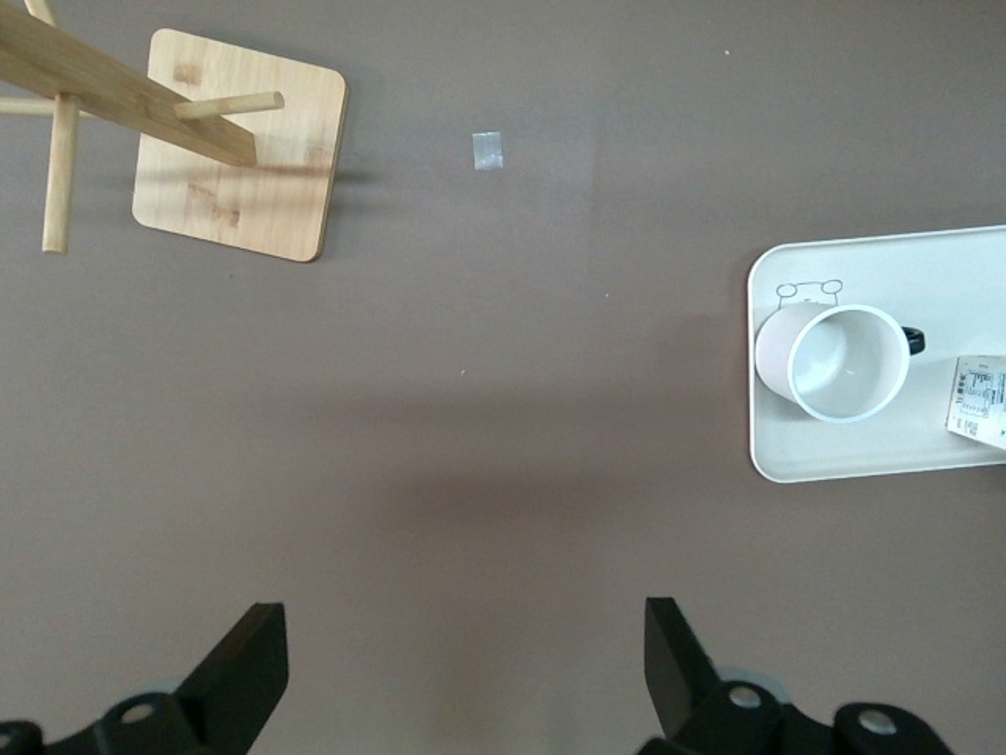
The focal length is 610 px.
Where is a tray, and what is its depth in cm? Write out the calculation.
Location: (937, 282)
Opposite edges: (869, 237), (889, 472)
Apparent size = √((889 − 869)² + (472 − 237)²) = 236 px
Physical size ≈ 22.2 cm
Depth = focal length × physical size / apparent size = 610 × 22.2 / 236 = 57.4 cm
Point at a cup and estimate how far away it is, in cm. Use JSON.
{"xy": [837, 360], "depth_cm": 55.9}
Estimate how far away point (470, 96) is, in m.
0.513
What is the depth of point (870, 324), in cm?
49.2
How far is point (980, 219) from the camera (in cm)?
53.5
